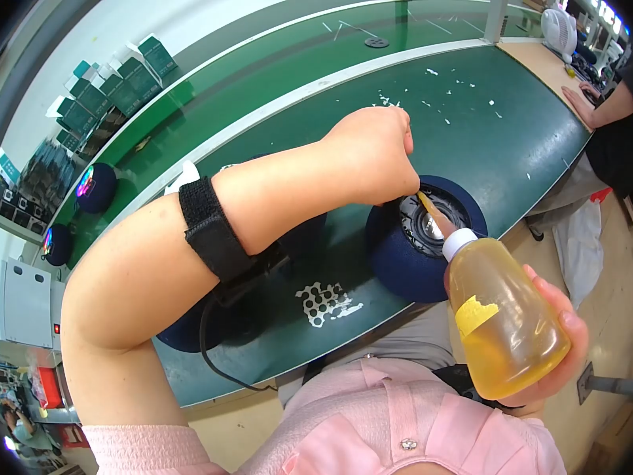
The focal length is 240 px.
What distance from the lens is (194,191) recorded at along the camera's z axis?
0.373 ft

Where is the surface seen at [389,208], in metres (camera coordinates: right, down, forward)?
(0.067, -0.027, 0.217)

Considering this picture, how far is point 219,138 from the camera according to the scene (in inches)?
16.61

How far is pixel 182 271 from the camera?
4.33 inches

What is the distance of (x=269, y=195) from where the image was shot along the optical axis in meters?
0.119

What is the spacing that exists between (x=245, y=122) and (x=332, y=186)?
0.382m

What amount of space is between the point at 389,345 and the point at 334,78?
0.537m

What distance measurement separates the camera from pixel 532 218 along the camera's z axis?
82.1 cm

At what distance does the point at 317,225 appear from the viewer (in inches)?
12.76

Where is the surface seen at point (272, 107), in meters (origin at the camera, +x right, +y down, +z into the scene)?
(-0.086, -0.254, 0.421)

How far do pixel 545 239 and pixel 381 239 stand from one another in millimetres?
1263

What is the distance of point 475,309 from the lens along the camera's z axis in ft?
0.361

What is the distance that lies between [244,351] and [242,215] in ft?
0.814

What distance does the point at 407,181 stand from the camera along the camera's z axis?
0.501 ft

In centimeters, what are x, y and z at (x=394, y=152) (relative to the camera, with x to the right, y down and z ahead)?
(4.9, -5.4, 14.2)

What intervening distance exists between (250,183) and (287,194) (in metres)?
0.019

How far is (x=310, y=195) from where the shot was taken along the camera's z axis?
126mm
